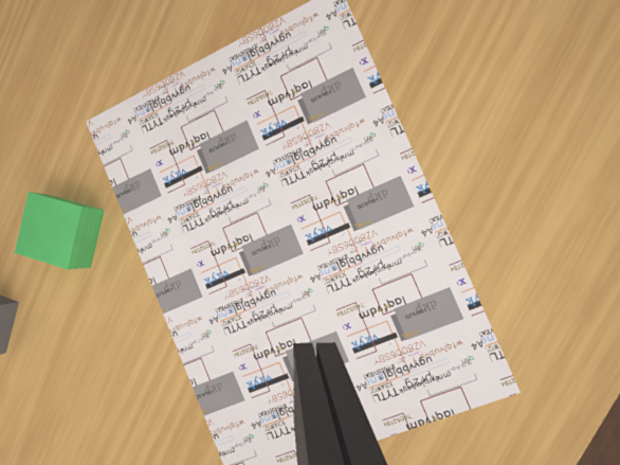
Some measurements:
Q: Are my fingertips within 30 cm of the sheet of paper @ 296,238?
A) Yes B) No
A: A) Yes
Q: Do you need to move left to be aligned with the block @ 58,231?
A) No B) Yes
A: B) Yes
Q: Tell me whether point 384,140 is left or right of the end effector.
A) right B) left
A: A) right
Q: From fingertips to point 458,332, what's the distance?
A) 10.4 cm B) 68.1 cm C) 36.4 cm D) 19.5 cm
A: D) 19.5 cm
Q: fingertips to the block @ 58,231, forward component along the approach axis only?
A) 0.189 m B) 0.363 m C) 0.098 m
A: A) 0.189 m
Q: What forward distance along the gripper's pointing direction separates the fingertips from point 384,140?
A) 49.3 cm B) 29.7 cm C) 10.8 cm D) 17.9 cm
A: D) 17.9 cm
